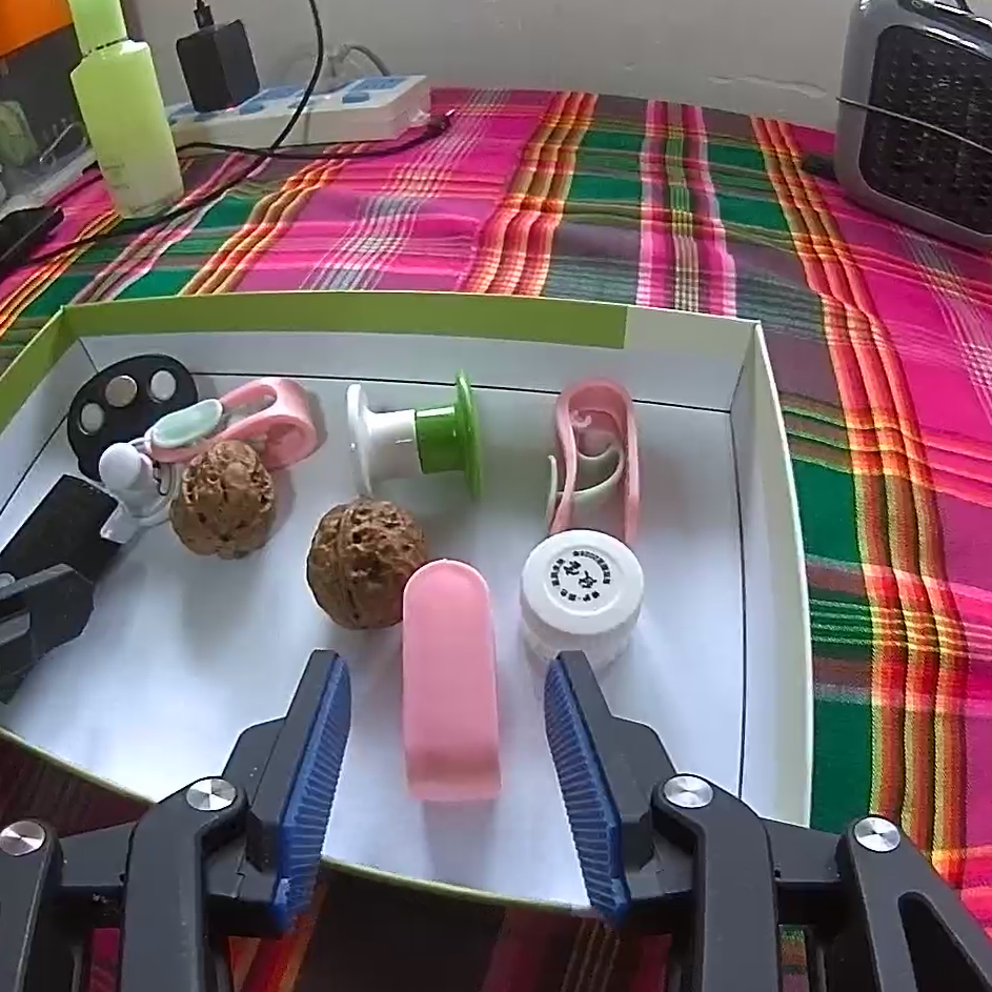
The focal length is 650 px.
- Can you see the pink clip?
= Yes.
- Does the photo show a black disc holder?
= Yes.
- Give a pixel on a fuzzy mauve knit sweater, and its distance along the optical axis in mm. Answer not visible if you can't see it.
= not visible
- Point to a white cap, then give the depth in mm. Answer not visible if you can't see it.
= column 580, row 587, 133 mm
